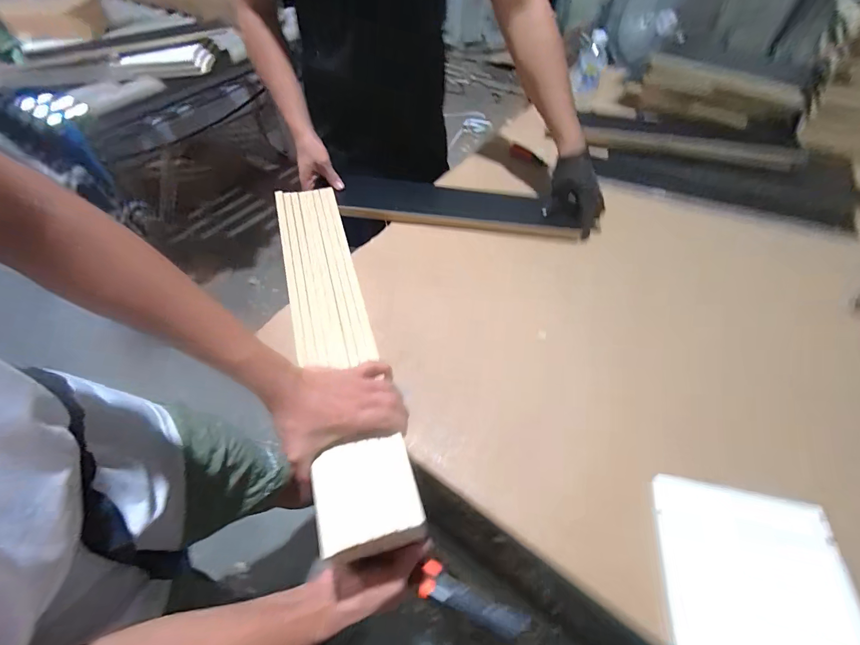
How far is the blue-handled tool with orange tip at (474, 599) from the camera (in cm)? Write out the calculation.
Edge pixels: (420, 567), (526, 632)
Physical size ≈ 13.7 cm
Size in pixels = √((526 - 420)² + (632 - 567)²) = 124 px
Focal length ≈ 370 px
Depth = focal length · physical size / size in pixels = 370 · 13.7 / 124 = 40.9 cm
